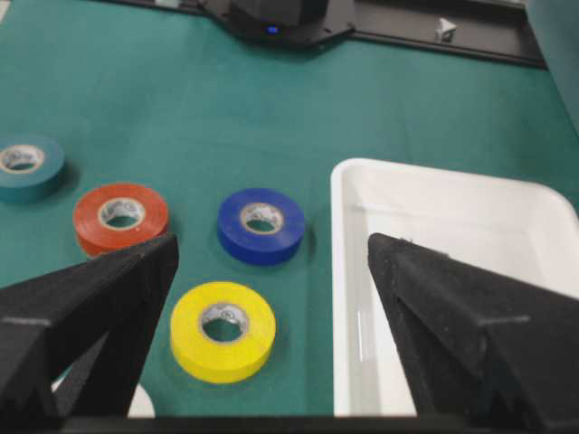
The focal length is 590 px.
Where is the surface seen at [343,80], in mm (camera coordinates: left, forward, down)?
(-67, 675, -164)

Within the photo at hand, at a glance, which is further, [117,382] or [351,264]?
[351,264]

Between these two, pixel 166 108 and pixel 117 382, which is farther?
pixel 166 108

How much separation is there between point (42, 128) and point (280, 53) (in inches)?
11.39

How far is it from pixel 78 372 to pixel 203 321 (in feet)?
0.971

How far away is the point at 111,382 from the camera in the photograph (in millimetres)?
120

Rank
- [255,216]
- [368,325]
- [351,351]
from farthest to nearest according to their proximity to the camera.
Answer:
[255,216] > [368,325] > [351,351]

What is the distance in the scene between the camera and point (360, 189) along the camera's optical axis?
524 mm

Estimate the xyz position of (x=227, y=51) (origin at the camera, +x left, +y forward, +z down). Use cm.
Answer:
(6.7, 68.1, -19.9)

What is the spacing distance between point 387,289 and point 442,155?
49.2cm

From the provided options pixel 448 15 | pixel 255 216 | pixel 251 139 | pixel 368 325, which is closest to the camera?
pixel 368 325

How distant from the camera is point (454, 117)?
25.91 inches

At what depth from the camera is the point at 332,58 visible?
2.319ft

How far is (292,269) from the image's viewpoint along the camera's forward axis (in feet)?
1.547

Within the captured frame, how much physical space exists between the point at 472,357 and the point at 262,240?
0.376 meters

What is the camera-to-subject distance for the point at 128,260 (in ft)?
0.399

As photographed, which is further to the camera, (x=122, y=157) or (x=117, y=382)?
(x=122, y=157)

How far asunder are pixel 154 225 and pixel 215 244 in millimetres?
52

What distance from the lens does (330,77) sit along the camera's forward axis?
0.677m

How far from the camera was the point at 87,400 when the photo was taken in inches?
4.59

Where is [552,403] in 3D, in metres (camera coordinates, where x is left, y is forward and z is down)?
(-0.035, 0.078, 0.024)

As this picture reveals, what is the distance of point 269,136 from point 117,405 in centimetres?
48.2

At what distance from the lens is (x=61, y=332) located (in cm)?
8.9
